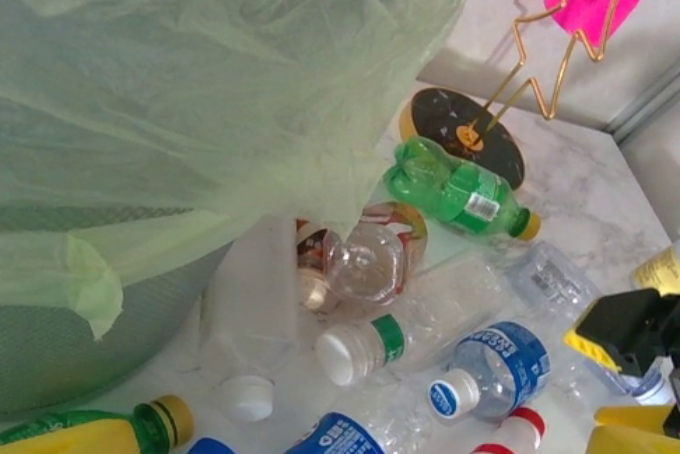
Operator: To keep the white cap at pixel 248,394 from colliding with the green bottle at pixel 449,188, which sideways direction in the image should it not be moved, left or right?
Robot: Right
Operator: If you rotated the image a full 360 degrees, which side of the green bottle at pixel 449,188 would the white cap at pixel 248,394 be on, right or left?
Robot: Left
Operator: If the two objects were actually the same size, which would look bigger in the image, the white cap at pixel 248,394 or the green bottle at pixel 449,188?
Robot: The white cap
